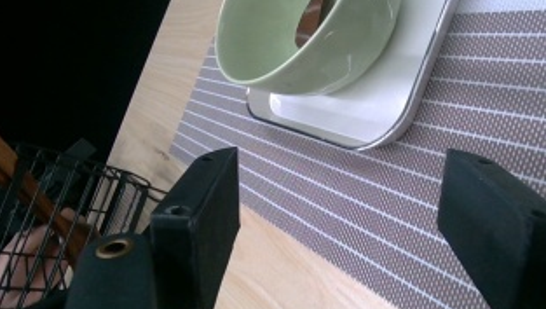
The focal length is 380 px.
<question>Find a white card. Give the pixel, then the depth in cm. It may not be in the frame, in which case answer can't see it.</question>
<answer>can't see it</answer>
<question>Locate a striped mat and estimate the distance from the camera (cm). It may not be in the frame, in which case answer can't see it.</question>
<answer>x=545, y=68, 15.3 centimetres</answer>
